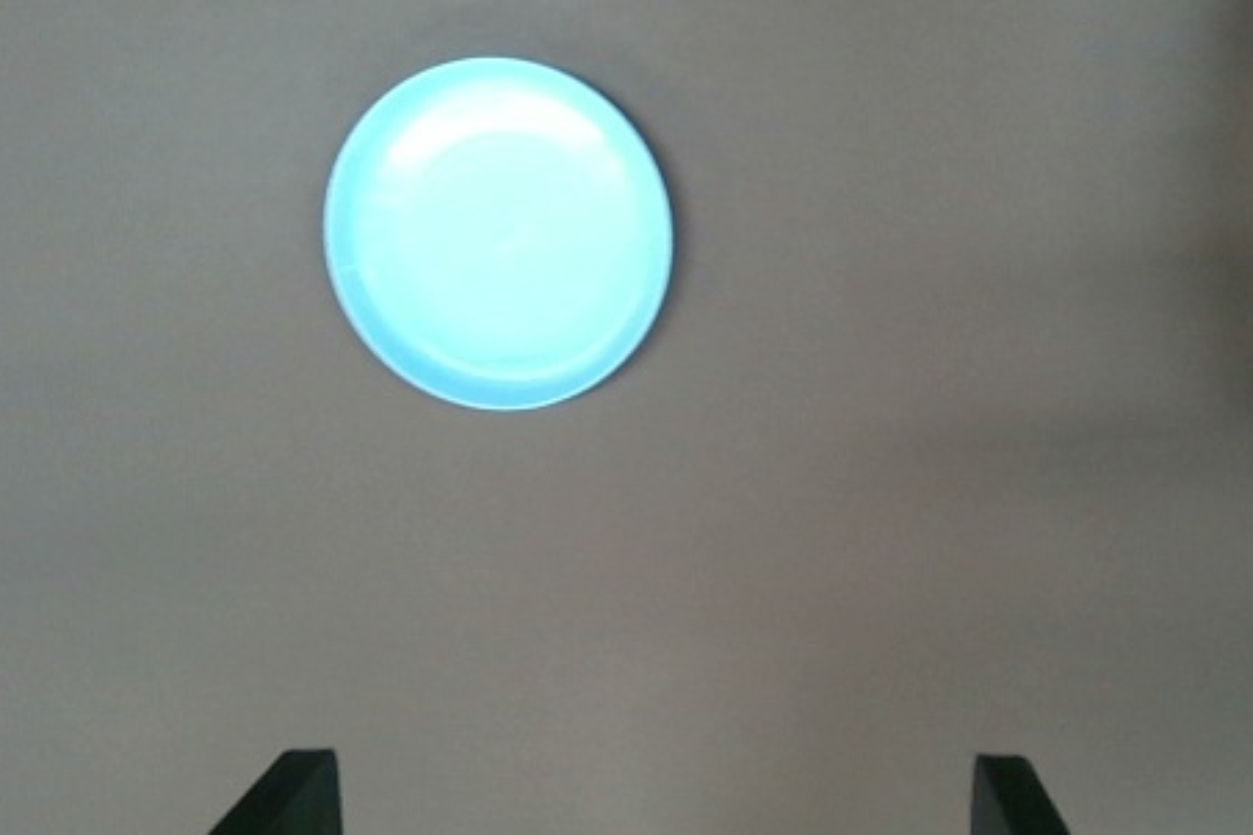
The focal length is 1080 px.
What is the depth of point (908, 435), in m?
0.60
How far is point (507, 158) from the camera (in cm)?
56.6
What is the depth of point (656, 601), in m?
0.63
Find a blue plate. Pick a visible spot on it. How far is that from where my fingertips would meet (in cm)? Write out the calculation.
Where the fingertips would meet: at (655, 815), depth ≈ 16.4 cm
Blue plate: at (496, 197), depth ≈ 57.1 cm
Forward = object depth − fingertip depth = 57.1 − 16.4 = 40.7 cm
Right of the fingertips ≈ -11.0 cm
Down from the fingertips ≈ -17.5 cm
Total distance = √(forward² + right² + down²) = √(40.7² + (-11.0)² + (-17.5)²) = 45.6 cm
